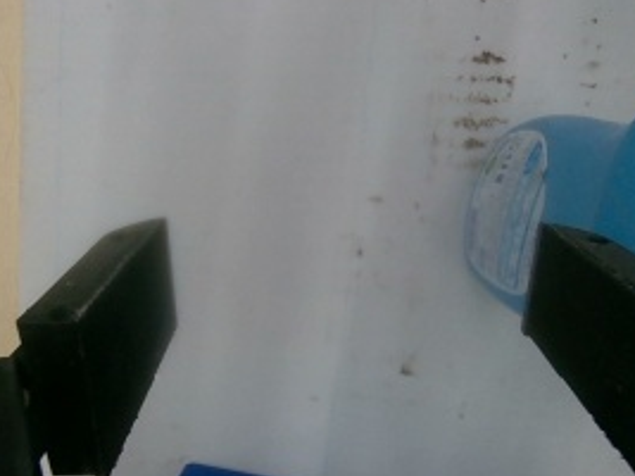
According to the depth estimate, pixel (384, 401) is 31 centimetres from the camera.
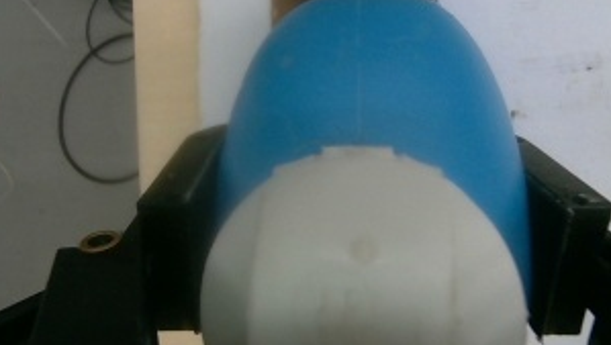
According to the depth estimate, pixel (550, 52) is 39 centimetres from the camera.
